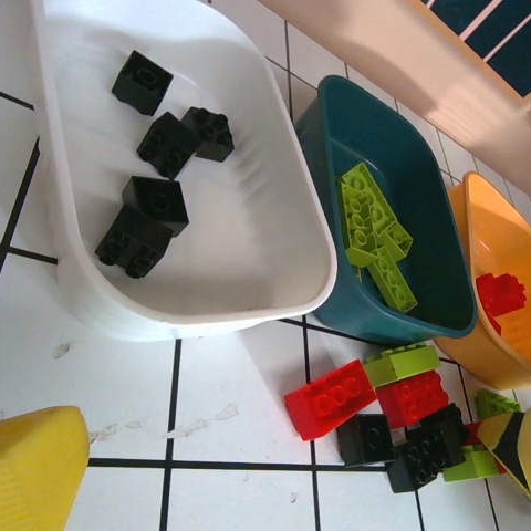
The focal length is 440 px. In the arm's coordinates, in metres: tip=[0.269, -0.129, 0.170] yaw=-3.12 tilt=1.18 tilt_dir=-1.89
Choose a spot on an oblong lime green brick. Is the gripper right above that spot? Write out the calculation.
Oblong lime green brick: pixel (404, 362)
Where the gripper would land: (78, 496)
Gap right in the image ≈ 0.204 m
Gap up in the image ≈ 0.105 m
Image right, in the arm's axes = (cos(yaw), sin(yaw)) = (cos(-3.12), sin(-3.12)) = (-1.000, -0.022)
Image up, in the arm's axes = (-sin(yaw), cos(yaw)) = (0.022, -1.000)
Move = gap right × image right + gap up × image up = 0.204 × (-1.000, -0.022) + 0.105 × (0.022, -1.000) = (-0.202, -0.109) m
Goal = tip + move = (0.269, -0.129) + (-0.202, -0.109) = (0.067, -0.238) m
Length of the move = √((-0.202)² + (-0.109)²) = 0.230 m
Lined up (within 0.02 m)? 0.230 ≥ 0.02, so no
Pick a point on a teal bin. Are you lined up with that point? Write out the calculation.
Teal bin: pixel (345, 129)
Where the gripper would land: (78, 496)
Gap right in the image ≈ 0.164 m
Gap up in the image ≈ 0.348 m
Image right, in the arm's axes = (cos(yaw), sin(yaw)) = (cos(-3.12), sin(-3.12)) = (-1.000, -0.022)
Image up, in the arm's axes = (-sin(yaw), cos(yaw)) = (0.022, -1.000)
Move = gap right × image right + gap up × image up = 0.164 × (-1.000, -0.022) + 0.348 × (0.022, -1.000) = (-0.156, -0.352) m
Goal = tip + move = (0.269, -0.129) + (-0.156, -0.352) = (0.113, -0.481) m
Length of the move = √((-0.156)² + (-0.352)²) = 0.385 m
Lined up (within 0.02 m)? 0.385 ≥ 0.02, so no
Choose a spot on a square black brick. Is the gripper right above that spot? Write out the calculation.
Square black brick: pixel (141, 83)
Where the gripper would land: (78, 496)
Gap right in the image ≈ -0.034 m (measured parallel to the ground, though from here the point appears right of the landing spot)
Gap up in the image ≈ 0.249 m
Image right, in the arm's axes = (cos(yaw), sin(yaw)) = (cos(-3.12), sin(-3.12)) = (-1.000, -0.022)
Image up, in the arm's axes = (-sin(yaw), cos(yaw)) = (0.022, -1.000)
Move = gap right × image right + gap up × image up = -0.034 × (-1.000, -0.022) + 0.249 × (0.022, -1.000) = (0.039, -0.248) m
Goal = tip + move = (0.269, -0.129) + (0.039, -0.248) = (0.308, -0.377) m
Length of the move = √(0.039² + (-0.248)²) = 0.251 m
Lined up (within 0.02 m)? 0.251 ≥ 0.02, so no
